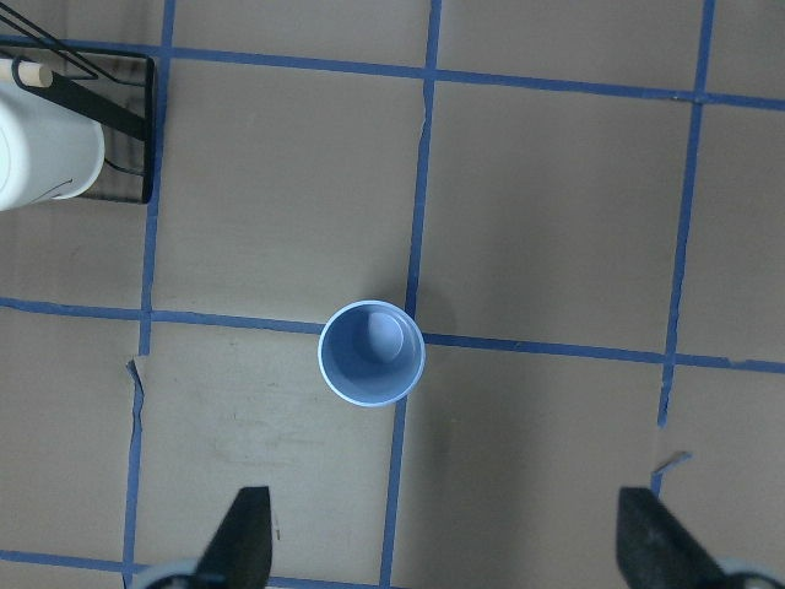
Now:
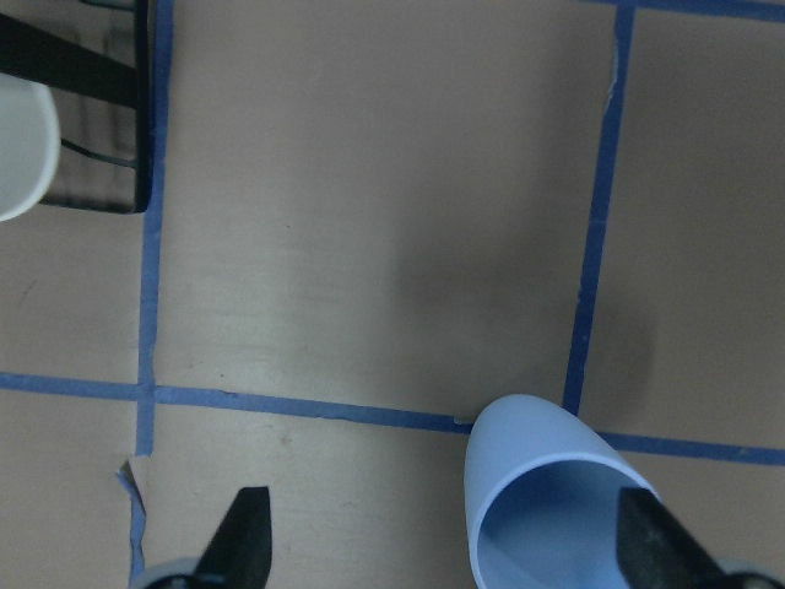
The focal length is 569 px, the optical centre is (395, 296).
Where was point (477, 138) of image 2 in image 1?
[345, 156]
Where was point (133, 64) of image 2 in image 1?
[143, 116]
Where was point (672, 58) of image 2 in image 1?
[455, 108]
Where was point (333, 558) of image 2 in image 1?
[263, 422]
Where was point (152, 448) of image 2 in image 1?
[149, 350]
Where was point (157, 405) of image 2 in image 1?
[153, 322]
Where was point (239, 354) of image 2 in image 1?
[204, 288]
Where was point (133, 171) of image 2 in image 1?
[141, 178]
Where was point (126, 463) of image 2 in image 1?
[132, 360]
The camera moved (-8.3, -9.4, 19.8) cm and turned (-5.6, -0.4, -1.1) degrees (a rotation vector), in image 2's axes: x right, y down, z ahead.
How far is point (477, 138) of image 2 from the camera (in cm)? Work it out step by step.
Match in image 1: (345, 156)
Lens distortion: small
Without the rotation = (345, 156) rotated by (5.6, 0.4, 1.1) degrees = (351, 95)
Parallax in x = 351 - 477 = -126 px
Pixels from centre = 351 - 395 = -44 px
Depth = (focal length * move right - pixels from centre * move ahead) / parallax = (569 * (-8.3) - (-44) * 19.8) / (-126) = (-4722.7 - (-871.2)) / (-126) = -3851.5 / (-126) = 30.6 cm
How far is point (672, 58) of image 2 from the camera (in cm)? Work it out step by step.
Match in image 1: (455, 108)
Lens distortion: small
Without the rotation = (455, 108) rotated by (5.6, 0.4, 1.1) degrees = (466, 45)
Parallax in x = 466 - 672 = -206 px
Pixels from centre = 466 - 395 = 71 px
Depth = (focal length * move right - pixels from centre * move ahead) / parallax = (569 * (-8.3) - 71 * 19.8) / (-206) = (-4722.7 - 1405.8) / (-206) = -6128.5 / (-206) = 29.8 cm
